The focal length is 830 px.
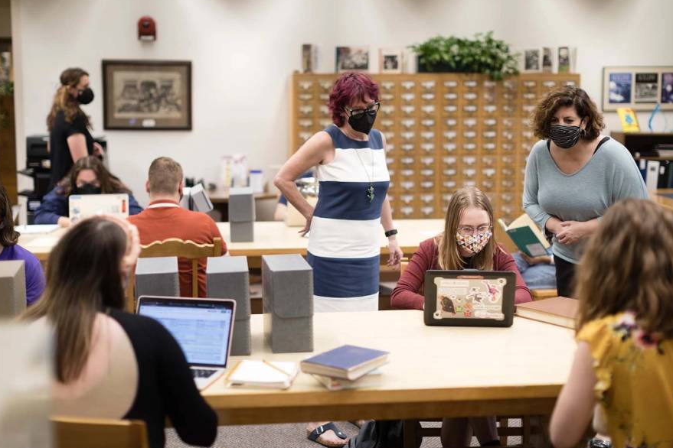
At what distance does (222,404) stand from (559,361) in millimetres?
983

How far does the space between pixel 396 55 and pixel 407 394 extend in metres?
6.10

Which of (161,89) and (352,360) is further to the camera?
(161,89)

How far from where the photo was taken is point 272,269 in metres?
2.46

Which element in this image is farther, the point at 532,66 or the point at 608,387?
the point at 532,66

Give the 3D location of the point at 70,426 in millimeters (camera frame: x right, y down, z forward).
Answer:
(-523, 400, 1645)

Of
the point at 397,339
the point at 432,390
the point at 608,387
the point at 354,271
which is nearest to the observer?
the point at 608,387

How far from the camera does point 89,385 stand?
1.84m

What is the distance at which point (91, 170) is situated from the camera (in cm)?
507

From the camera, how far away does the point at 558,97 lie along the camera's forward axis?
11.1ft

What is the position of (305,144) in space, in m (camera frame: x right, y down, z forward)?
(-0.13, -0.34, 3.51)

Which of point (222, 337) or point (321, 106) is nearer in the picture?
point (222, 337)

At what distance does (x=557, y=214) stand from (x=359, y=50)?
4.85m

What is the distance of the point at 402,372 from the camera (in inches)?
91.4

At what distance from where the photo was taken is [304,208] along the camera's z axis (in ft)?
12.1

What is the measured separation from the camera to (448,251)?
10.2 ft

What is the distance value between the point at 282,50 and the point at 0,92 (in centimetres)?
351

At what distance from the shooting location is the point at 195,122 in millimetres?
8111

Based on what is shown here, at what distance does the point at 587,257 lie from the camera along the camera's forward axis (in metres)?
1.88

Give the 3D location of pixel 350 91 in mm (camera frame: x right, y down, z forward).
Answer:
(58, -555, 3480)

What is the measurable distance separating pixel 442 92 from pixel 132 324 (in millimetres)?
6327

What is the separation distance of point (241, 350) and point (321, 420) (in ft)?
1.28

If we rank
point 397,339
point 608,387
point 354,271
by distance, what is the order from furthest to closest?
point 354,271 > point 397,339 > point 608,387
